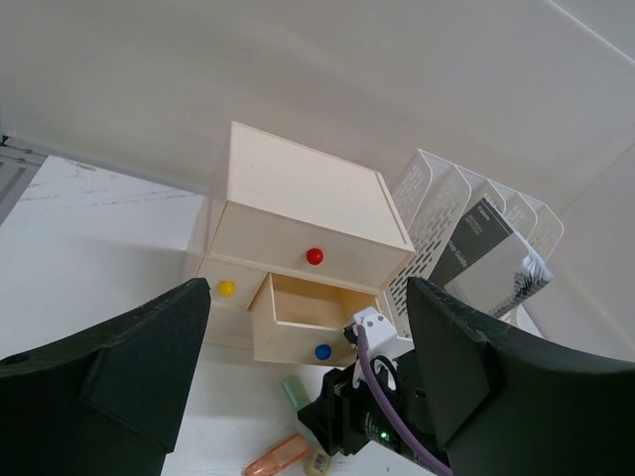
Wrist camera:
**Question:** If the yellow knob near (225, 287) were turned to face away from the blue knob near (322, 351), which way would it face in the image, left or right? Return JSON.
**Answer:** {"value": "left"}

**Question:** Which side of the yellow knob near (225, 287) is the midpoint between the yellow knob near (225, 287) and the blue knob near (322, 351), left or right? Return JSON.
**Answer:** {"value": "right"}

